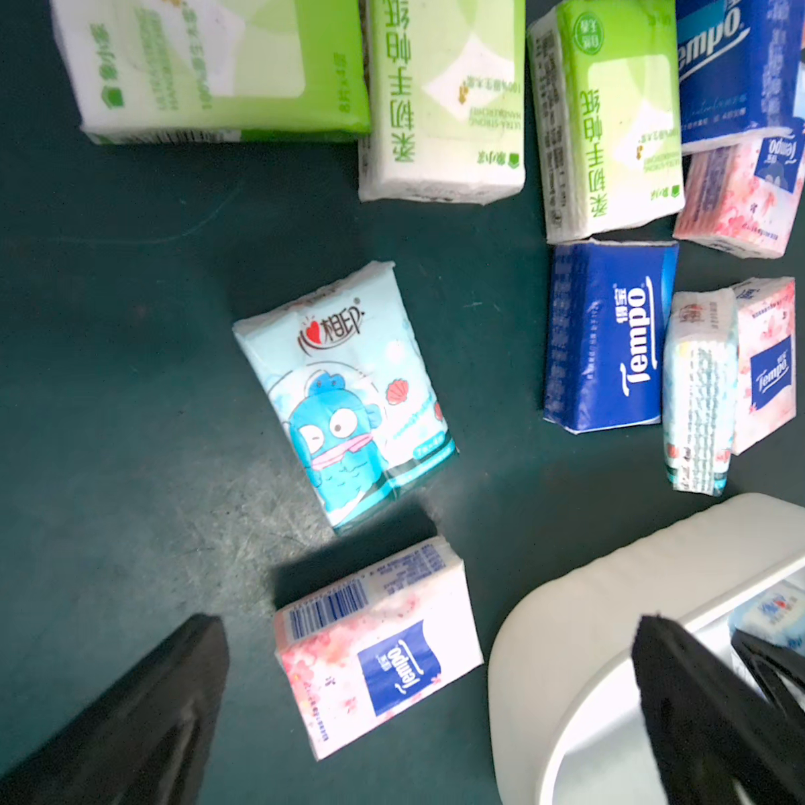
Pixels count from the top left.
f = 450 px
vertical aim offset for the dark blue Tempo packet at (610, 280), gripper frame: Up: 45 millimeters.
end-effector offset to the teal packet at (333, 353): Left: 30 millimeters; up: 36 millimeters; forward: 65 millimeters.
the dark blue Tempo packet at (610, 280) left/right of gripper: Right.
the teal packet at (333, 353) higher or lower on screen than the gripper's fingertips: Higher.
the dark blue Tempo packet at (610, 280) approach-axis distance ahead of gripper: 112 millimeters.
